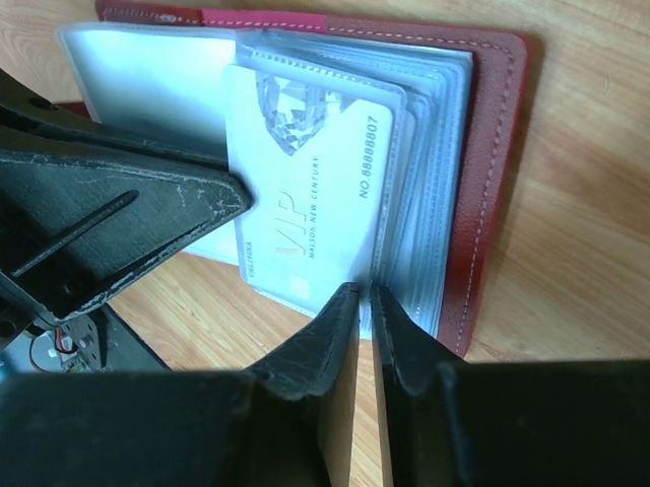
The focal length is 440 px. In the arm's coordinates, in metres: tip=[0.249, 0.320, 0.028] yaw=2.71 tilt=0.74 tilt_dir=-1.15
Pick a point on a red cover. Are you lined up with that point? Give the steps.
Red cover: at (498, 48)
Where the gripper would land if lowered vertically: (377, 275)
Gap right in the picture ≈ 0.037 m
Gap up in the picture ≈ 0.077 m
Picture right, in the arm's axes = (cos(yaw), sin(yaw)) = (cos(2.71), sin(2.71)) = (-0.908, 0.418)
Picture up, in the arm's axes = (-sin(yaw), cos(yaw)) = (-0.418, -0.908)
Move = gap right · picture right + gap up · picture up = 0.037 · (-0.908, 0.418) + 0.077 · (-0.418, -0.908) = (-0.066, -0.054) m
Goal = tip + move = (0.249, 0.320) + (-0.066, -0.054) = (0.183, 0.266) m
Distance to move = √((-0.066)² + (-0.054)²) = 0.085 m
Lined up (within 0.02 m)? 0.085 ≥ 0.02, so no
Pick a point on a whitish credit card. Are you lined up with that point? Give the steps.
Whitish credit card: at (309, 134)
Where the gripper would land if lowered vertically: (377, 275)
Gap right in the picture ≈ -0.012 m
Gap up in the picture ≈ 0.053 m
Picture right, in the arm's axes = (cos(yaw), sin(yaw)) = (cos(2.71), sin(2.71)) = (-0.908, 0.418)
Picture up, in the arm's axes = (-sin(yaw), cos(yaw)) = (-0.418, -0.908)
Move = gap right · picture right + gap up · picture up = -0.012 · (-0.908, 0.418) + 0.053 · (-0.418, -0.908) = (-0.011, -0.053) m
Goal = tip + move = (0.249, 0.320) + (-0.011, -0.053) = (0.238, 0.267) m
Distance to move = √((-0.011)² + (-0.053)²) = 0.054 m
Lined up (within 0.02 m)? 0.054 ≥ 0.02, so no
